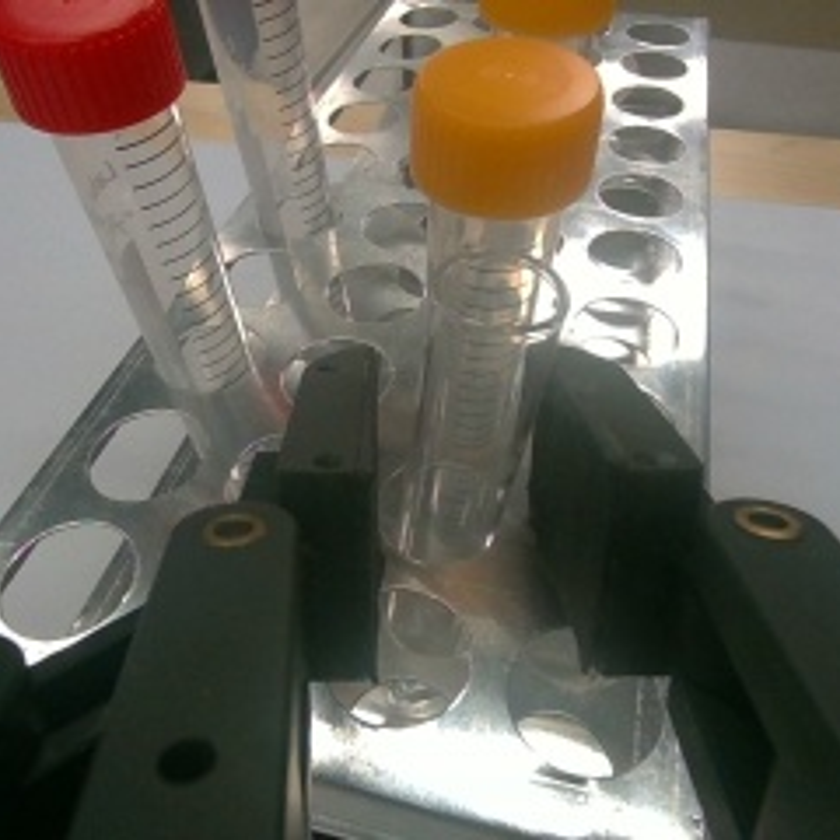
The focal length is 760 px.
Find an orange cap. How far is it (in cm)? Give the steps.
Location: (509, 96)
Edge pixels: (414, 129), (600, 129)
Size in pixels = 600 - 414 = 186 px
Physical size ≈ 1.8 cm
Depth = focal length * physical size / size in pixels = 760 * 1.8 / 186 = 7.4 cm
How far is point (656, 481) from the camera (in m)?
0.073
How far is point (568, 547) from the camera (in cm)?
8.5
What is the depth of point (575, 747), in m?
0.079
